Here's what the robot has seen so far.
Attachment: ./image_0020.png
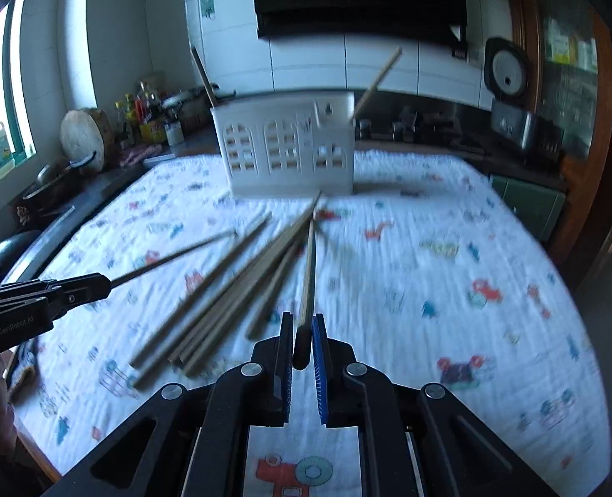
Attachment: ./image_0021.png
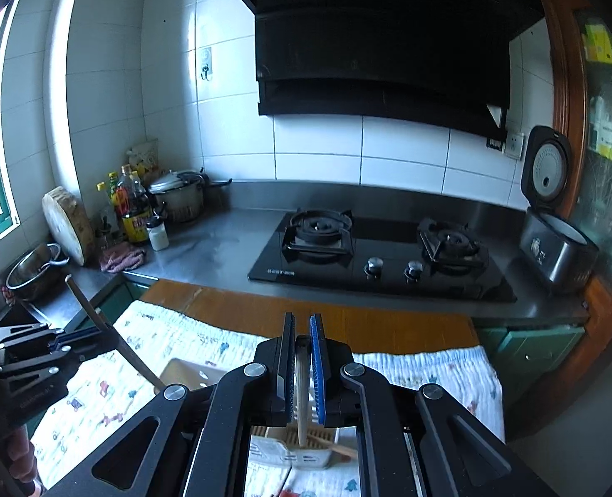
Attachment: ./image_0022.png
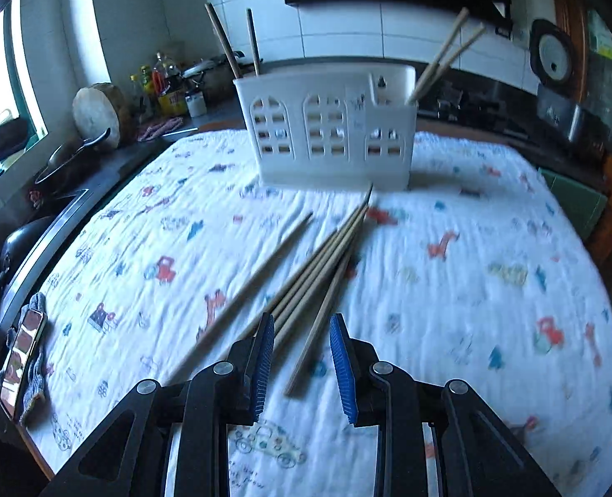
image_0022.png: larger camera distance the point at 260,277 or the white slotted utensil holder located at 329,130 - the white slotted utensil holder located at 329,130
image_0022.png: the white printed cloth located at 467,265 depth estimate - 20 cm
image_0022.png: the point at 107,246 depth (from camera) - 28 cm
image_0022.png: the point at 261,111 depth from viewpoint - 25 cm
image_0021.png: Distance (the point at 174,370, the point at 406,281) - 56 cm
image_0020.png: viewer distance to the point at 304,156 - 33 cm
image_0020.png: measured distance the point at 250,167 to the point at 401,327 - 28 cm
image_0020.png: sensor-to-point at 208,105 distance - 97 cm
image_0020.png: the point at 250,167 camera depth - 35 cm
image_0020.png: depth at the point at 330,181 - 35 cm
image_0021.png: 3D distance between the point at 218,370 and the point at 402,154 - 89 cm
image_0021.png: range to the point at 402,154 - 85 cm
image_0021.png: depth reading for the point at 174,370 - 23 cm
